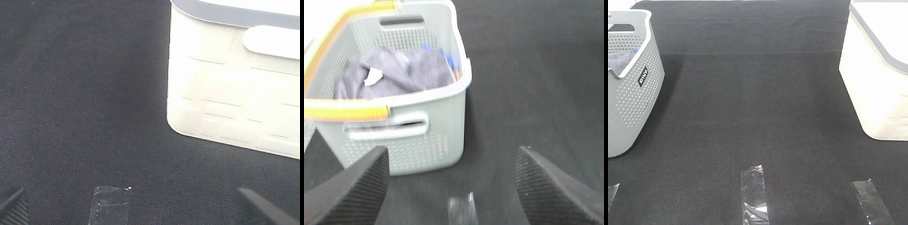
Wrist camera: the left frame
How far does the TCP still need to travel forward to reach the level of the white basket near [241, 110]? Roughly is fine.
roughly 0.23 metres
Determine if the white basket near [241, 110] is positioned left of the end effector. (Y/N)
N
